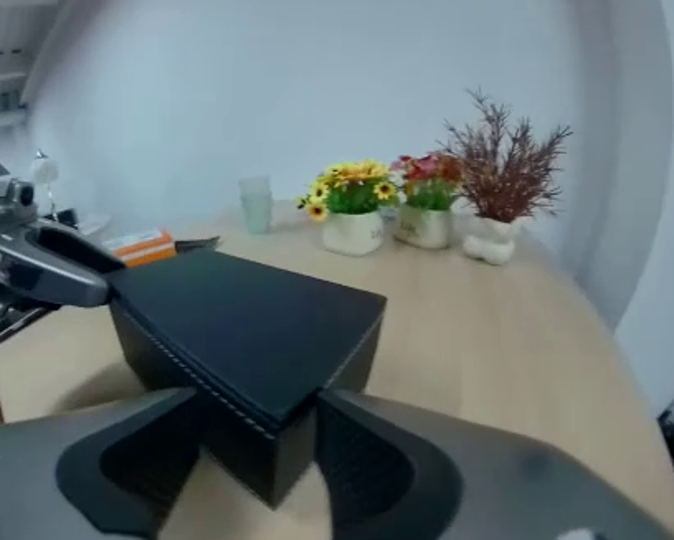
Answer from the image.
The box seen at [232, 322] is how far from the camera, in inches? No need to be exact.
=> 4
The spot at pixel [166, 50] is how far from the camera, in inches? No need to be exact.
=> 32
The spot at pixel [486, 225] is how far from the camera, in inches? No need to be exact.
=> 18
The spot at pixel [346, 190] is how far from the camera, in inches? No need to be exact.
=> 18
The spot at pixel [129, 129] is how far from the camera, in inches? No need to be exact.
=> 41
